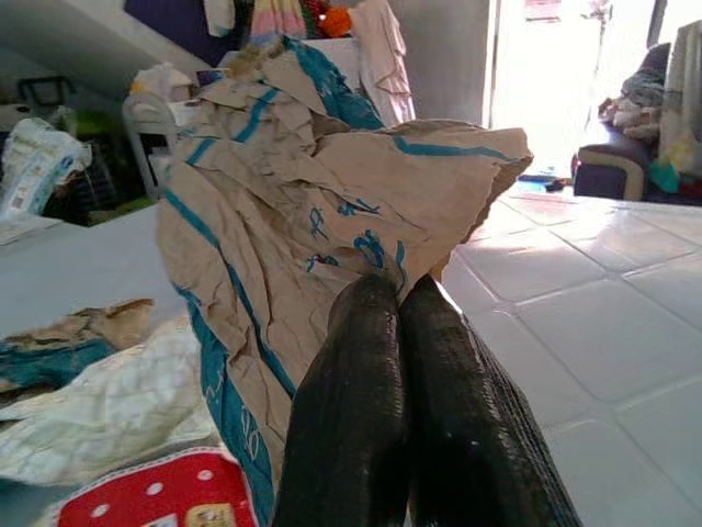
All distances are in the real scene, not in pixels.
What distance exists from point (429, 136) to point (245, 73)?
0.246 ft

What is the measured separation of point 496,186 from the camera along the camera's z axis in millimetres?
101

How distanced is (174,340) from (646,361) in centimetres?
27.3

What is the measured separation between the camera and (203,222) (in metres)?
0.134

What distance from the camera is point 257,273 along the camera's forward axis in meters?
0.122

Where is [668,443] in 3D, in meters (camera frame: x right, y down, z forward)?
(0.155, 0.091, 0.216)

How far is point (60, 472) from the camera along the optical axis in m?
0.188

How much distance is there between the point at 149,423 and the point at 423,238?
0.557ft

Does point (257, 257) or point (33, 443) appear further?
point (33, 443)

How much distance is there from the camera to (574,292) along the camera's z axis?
346mm

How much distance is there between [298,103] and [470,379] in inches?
4.19

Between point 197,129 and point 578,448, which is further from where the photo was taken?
point 578,448

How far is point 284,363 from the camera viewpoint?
11.2 cm

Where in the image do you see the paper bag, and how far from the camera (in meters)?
(328, 187), 0.119 meters

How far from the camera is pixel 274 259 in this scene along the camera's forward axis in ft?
0.408

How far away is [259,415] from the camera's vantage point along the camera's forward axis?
10.9cm

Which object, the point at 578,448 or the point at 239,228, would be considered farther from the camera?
the point at 578,448

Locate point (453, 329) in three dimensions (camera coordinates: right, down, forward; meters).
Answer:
(0.016, 0.012, 0.071)
